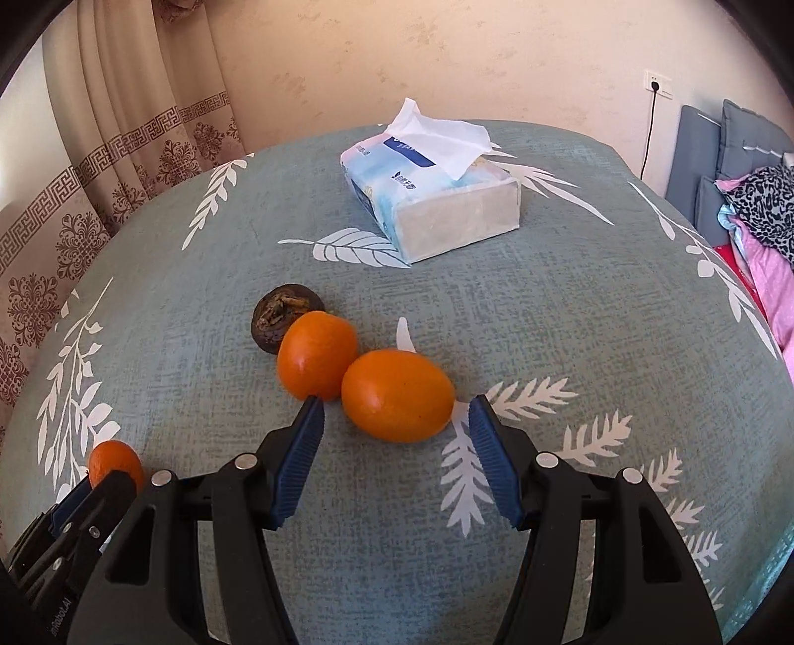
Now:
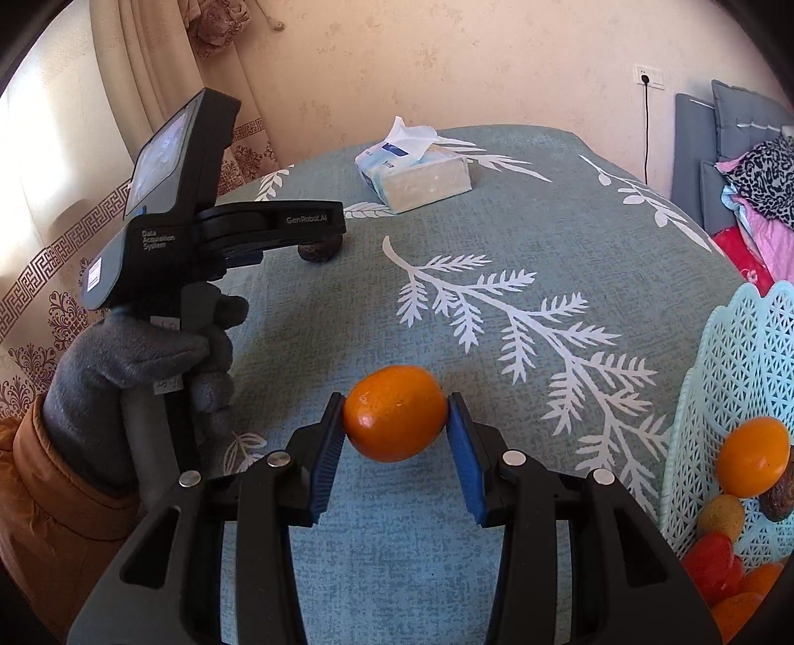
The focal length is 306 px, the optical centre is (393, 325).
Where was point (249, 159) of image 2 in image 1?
[210, 137]
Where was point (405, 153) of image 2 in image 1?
[429, 161]
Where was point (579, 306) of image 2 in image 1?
[675, 474]
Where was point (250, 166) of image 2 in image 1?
[211, 146]
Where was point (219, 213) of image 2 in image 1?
moved
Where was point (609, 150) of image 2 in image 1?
hidden
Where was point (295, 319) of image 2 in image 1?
hidden
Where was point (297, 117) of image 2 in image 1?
[267, 91]
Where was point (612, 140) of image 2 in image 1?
[613, 143]
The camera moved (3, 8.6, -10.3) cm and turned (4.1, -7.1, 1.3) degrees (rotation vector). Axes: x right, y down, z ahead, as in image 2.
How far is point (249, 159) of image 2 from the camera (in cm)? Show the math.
Same point in image 1: (210, 137)
Lens distortion: too large to triangulate
Depth by eye ≈ 90.0 cm
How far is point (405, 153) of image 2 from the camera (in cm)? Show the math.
Same point in image 1: (429, 161)
Lens distortion: too large to triangulate
Depth by eye ≈ 28.2 cm
